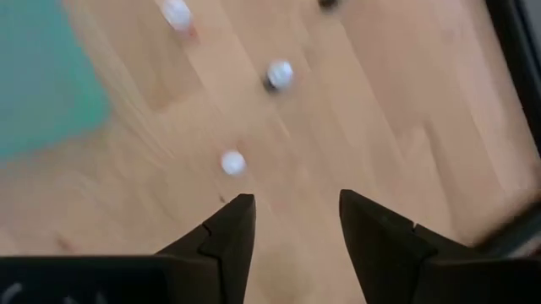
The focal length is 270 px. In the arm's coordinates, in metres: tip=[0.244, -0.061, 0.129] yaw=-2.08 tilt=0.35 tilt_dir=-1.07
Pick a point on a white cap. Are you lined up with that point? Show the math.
White cap: pixel (233, 163)
Going straight down, the gripper lands at: (254, 164)
Error right in the picture ≈ -0.018 m
Error up in the picture ≈ 0.001 m
Picture right, in the arm's axes = (cos(yaw), sin(yaw)) = (cos(-2.08), sin(-2.08)) = (-0.487, -0.873)
Picture up, in the arm's axes = (-sin(yaw), cos(yaw)) = (0.873, -0.487)
Move = error right × picture right + error up × picture up = -0.018 × (-0.487, -0.873) + 0.001 × (0.873, -0.487) = (0.010, 0.015) m
Target = tip + move = (0.244, -0.061) + (0.010, 0.015) = (0.254, -0.046) m
Length of the move = √(0.010² + 0.015²) = 0.018 m
Lined up (within 0.02 m)? 0.018 < 0.02, so yes
